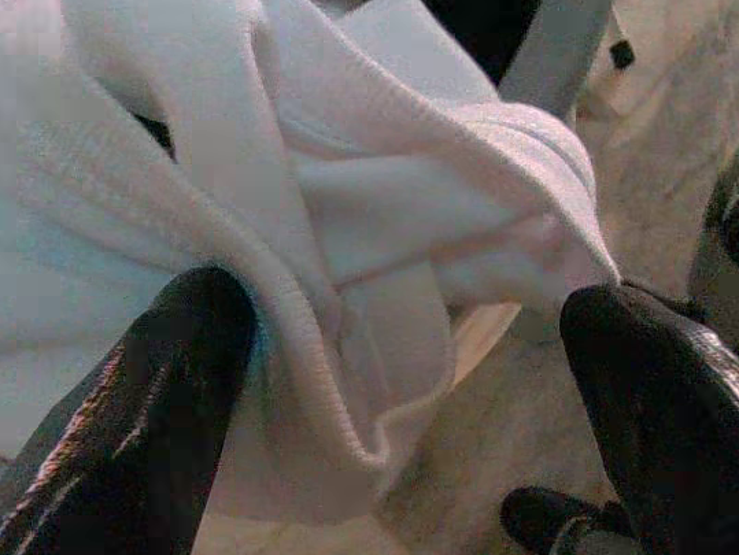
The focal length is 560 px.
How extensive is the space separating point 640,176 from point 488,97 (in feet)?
2.14

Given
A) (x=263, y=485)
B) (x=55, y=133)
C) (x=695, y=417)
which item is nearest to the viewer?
(x=695, y=417)

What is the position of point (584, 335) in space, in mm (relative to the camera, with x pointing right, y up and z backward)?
(36, -10, -93)

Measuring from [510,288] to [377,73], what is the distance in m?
0.05

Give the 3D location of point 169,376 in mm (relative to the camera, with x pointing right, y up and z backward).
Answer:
(-24, -12, -66)

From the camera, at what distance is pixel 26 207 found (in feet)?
0.31

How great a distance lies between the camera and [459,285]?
0.11m

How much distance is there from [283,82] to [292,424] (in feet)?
0.19

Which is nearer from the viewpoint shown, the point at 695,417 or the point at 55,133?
the point at 695,417

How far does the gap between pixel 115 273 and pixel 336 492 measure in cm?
5.8

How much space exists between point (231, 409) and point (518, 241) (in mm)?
57

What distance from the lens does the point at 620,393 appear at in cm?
8.0

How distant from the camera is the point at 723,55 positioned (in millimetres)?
694

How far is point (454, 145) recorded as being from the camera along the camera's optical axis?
90 millimetres

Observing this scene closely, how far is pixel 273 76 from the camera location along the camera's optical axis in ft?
0.29

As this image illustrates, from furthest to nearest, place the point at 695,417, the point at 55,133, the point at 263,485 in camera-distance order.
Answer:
1. the point at 263,485
2. the point at 55,133
3. the point at 695,417

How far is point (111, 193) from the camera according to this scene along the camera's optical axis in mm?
88

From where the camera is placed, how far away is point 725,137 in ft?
2.18

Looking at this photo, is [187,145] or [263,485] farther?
[263,485]

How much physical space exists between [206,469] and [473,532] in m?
0.62

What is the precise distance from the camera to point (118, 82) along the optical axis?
8.3 centimetres

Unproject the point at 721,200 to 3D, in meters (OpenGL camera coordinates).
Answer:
(0.221, 0.048, -0.344)
